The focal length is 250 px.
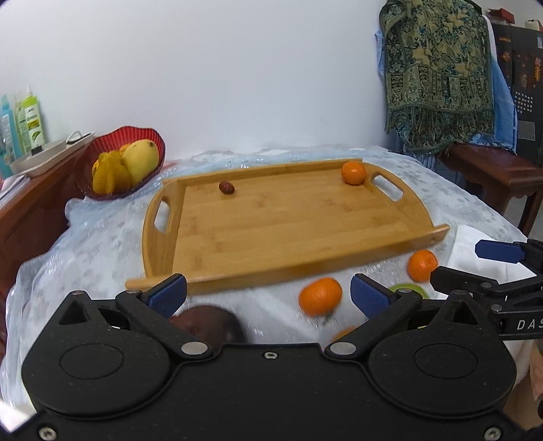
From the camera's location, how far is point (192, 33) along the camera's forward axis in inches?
21.39

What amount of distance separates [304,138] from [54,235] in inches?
28.84

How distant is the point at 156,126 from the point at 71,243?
45.2 centimetres

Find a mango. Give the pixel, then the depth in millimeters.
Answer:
[141, 159], 435 millimeters

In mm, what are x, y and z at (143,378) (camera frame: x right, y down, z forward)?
(-29, 38, 44)

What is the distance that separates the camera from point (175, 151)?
70.5 cm

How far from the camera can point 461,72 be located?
1.970 ft

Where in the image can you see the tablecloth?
(102, 244)

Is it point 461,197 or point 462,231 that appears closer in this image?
point 462,231

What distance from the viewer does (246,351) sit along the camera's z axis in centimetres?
6.0

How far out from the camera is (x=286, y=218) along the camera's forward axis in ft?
1.104

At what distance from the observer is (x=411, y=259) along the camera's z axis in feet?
0.798

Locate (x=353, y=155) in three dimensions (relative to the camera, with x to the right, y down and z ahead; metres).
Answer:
(0.203, -0.141, 0.586)

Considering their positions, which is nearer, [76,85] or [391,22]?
[76,85]

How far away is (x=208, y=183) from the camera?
0.439m

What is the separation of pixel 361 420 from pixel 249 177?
432 millimetres

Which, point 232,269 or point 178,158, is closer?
point 232,269

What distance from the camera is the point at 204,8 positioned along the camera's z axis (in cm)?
51.1

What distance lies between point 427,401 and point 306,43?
80.0 centimetres
